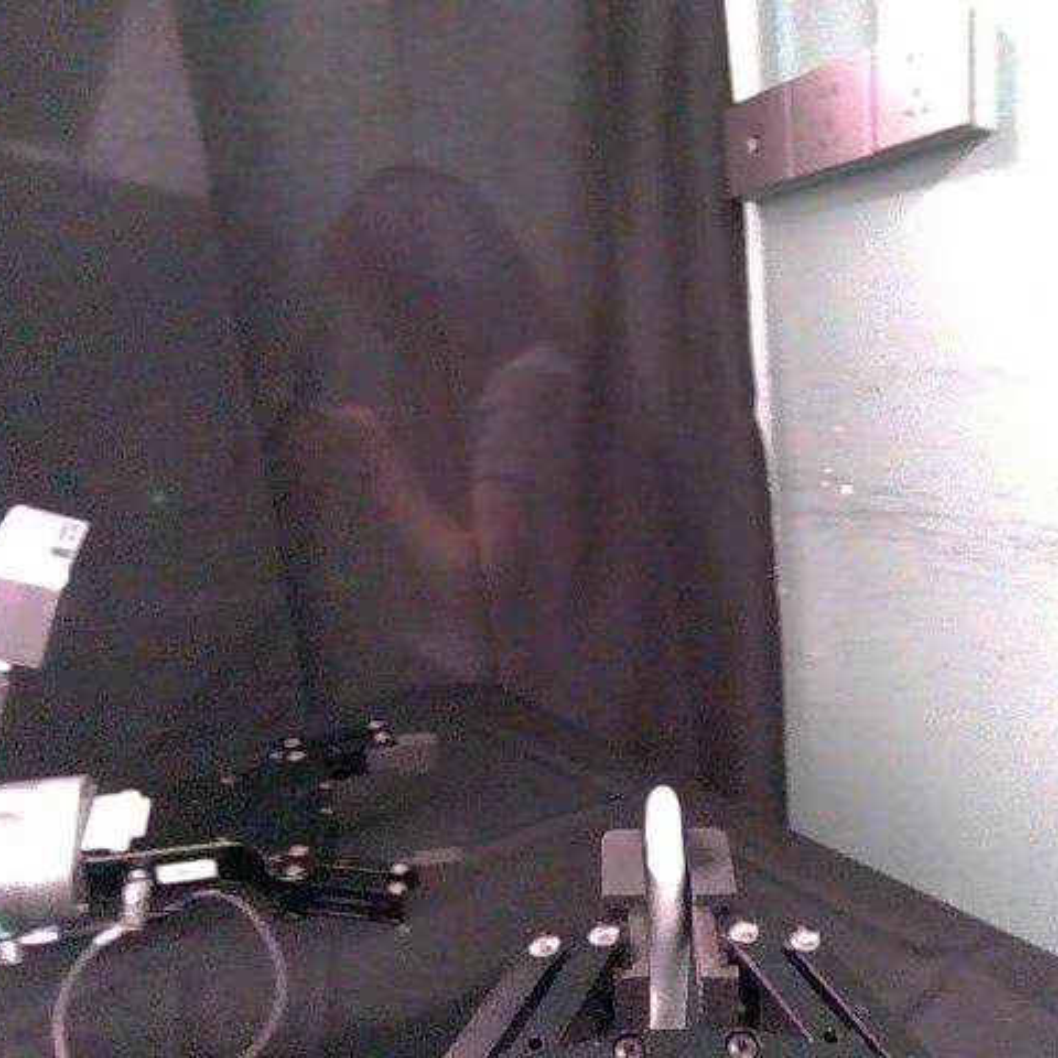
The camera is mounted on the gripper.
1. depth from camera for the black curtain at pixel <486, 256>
approximately 816 mm
